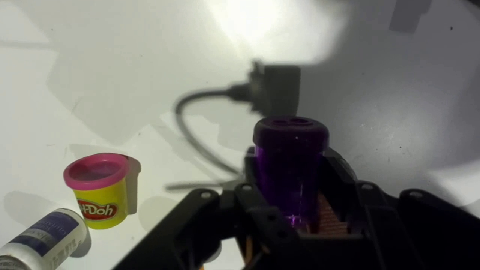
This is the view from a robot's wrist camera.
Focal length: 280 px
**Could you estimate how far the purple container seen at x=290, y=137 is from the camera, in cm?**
Its depth is about 15.0cm.

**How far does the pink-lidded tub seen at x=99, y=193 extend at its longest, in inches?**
About 2.6in.

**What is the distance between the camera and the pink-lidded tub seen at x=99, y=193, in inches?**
Depth: 9.0in.

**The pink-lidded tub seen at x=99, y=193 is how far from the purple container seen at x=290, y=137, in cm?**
My estimate is 17.1cm.

